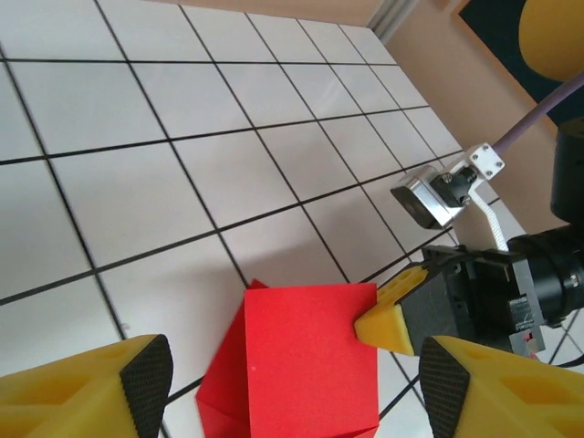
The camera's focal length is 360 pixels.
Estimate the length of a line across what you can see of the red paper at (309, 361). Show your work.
Physical span ~ 11.6 cm
Opposite edges: (212, 363), (376, 360)
Apparent span = sqrt((376 - 212)**2 + (363 - 360)**2) = 164 px
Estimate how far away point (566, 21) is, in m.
0.537
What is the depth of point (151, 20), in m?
0.404
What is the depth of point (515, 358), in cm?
7.6
